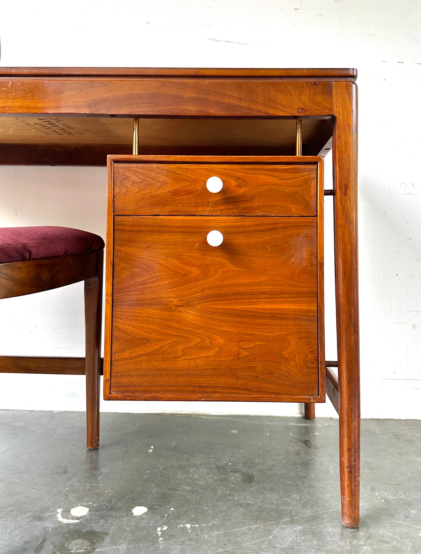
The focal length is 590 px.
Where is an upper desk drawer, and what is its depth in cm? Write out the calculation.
Position in the image: (227, 200)
Endpoints: (114, 189), (316, 189)
Apparent span = 316 − 114 = 202 px
Real span ≈ 33.4 cm
Depth = focal length × real span / apparent span = 590 × 33.4 / 202 = 97.6 cm
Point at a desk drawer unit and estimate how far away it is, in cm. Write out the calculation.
Position in the image: (219, 286)
Endpoints: (214, 399), (215, 158)
Apparent span = √((215 − 214)² + (399 − 158)²) = 241 px
Real span ≈ 40.1 cm
Depth = focal length × real span / apparent span = 590 × 40.1 / 241 = 98.2 cm
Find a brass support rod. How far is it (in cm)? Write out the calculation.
Position in the image: (135, 135)
Endpoints: (135, 117), (135, 155)
Apparent span = 155 − 117 = 38 px
Real span ≈ 6.5 cm
Depth = focal length × real span / apparent span = 590 × 6.5 / 38 = 100.9 cm
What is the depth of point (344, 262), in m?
1.005
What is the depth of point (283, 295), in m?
0.984
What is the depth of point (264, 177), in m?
0.982
